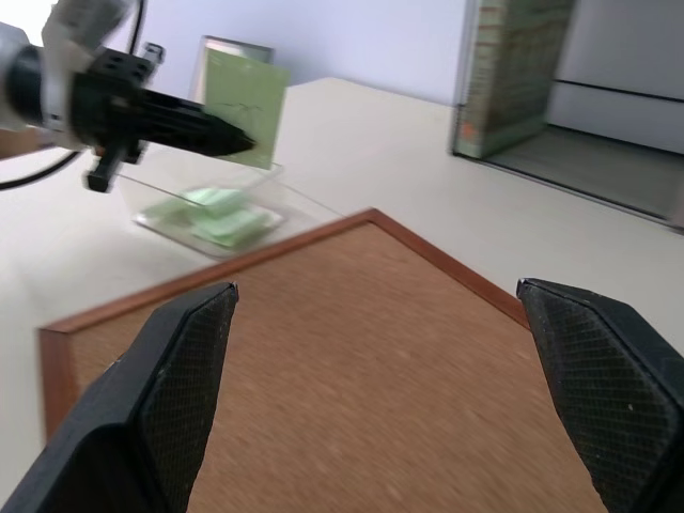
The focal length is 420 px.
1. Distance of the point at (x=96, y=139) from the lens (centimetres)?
The depth is 26.7cm.
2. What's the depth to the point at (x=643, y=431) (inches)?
2.4in from the camera.
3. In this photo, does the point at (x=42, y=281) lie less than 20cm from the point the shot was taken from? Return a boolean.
false
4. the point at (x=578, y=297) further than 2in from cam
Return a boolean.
true
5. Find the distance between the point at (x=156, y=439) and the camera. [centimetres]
6.0cm, roughly.
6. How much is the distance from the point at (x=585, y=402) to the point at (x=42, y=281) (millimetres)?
It's about 383mm.
